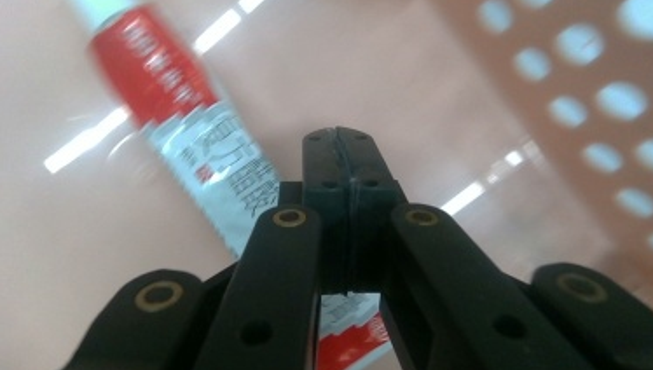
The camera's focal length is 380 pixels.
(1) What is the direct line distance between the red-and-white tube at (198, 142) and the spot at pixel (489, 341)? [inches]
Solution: I get 3.2 in.
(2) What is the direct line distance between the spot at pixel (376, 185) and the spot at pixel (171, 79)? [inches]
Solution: I get 2.4 in.
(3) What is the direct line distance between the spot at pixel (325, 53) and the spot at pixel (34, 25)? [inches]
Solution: I get 3.4 in.
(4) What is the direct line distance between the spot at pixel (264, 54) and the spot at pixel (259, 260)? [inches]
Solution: I get 2.9 in.
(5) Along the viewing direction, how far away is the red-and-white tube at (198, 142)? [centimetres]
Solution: I'd estimate 9.8 cm.
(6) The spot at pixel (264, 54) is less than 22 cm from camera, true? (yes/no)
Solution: Yes.
